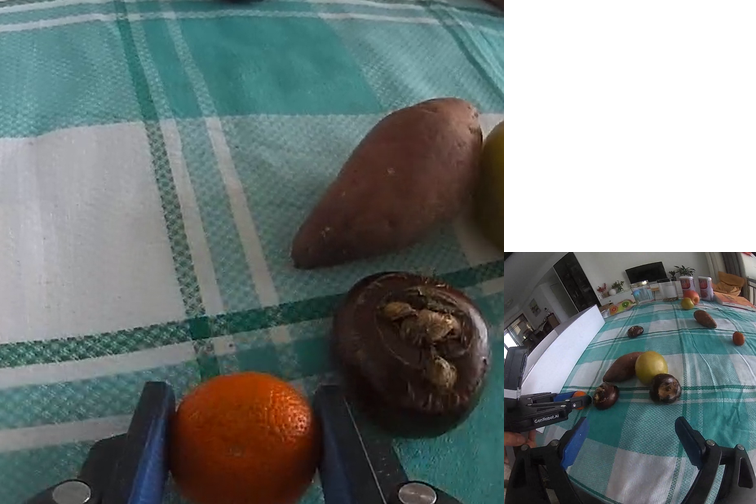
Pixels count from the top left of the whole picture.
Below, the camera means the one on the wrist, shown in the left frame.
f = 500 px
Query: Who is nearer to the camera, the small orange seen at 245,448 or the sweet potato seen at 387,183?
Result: The small orange.
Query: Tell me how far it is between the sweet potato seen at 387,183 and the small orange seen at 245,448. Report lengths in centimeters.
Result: About 8.5 cm.
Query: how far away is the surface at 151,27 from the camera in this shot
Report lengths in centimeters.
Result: About 20.5 cm.
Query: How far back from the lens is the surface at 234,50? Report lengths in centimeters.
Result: About 20.5 cm.
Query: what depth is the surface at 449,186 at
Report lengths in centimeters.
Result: About 14.6 cm.
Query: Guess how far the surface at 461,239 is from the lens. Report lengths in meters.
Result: About 0.173 m.
